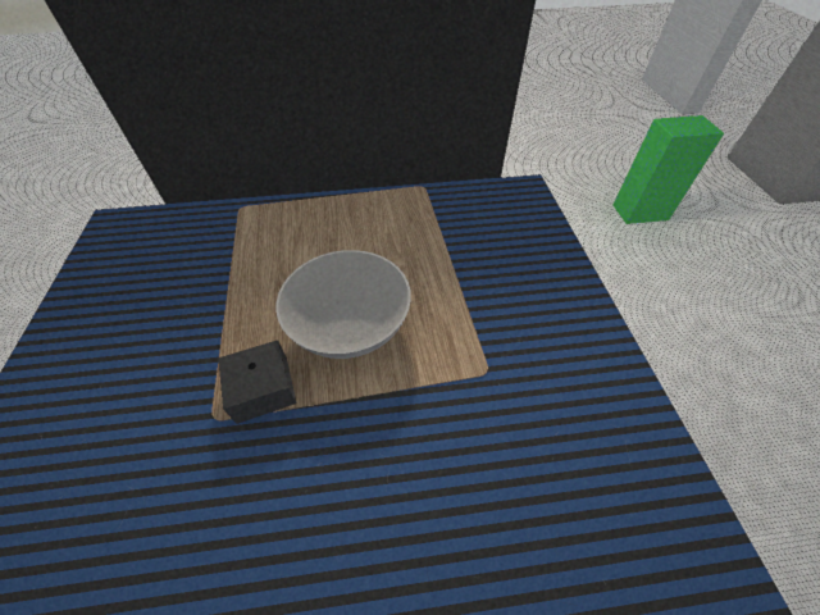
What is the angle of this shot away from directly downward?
~38 degrees
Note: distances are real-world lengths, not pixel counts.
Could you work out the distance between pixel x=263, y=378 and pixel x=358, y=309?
~0.151 m
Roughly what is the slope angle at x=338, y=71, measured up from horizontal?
~90 degrees
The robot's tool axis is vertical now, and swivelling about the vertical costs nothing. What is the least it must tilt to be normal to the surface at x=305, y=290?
~59 degrees
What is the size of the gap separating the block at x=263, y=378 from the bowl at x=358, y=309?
~0.013 m
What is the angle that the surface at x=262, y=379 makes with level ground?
~0 degrees
